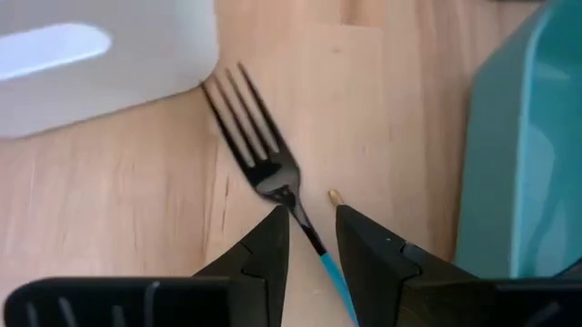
Calculate the distance from the point at <38, 136> to the fork at pixel <277, 176>.
(A) 2 in (B) 8 in (C) 3 in (D) 5 in
Answer: D
Camera distance of the fork at pixel <277, 176>?
(A) 6 in (B) 1 in (C) 3 in (D) 2 in
Answer: A
Say whether the point at <328, 172> sits closer to the lens than the point at <135, 83> does.
(A) No (B) Yes
Answer: A
need distance the point at <135, 83> to the point at <115, 183>
No need to be exact.
Answer: 2 in
Are the camera and the point at <90, 96> separated by more than 3 in?
(A) Yes (B) No
Answer: A
Distance of the point at <115, 183> from camera < 3 in?
(A) Yes (B) No
Answer: B
